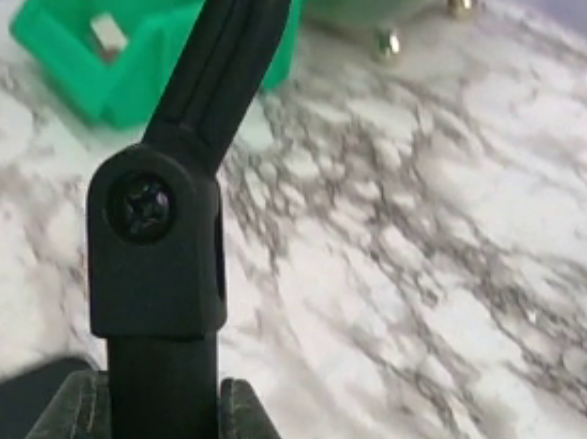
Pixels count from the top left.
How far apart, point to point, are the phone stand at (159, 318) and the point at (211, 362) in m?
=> 0.011 metres
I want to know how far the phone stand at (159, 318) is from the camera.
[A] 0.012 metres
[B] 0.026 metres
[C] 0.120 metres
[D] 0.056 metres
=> [C]
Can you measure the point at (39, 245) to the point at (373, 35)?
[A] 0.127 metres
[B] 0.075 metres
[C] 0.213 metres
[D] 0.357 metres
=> [D]
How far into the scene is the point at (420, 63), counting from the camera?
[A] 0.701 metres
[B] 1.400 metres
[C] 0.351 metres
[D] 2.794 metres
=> [A]
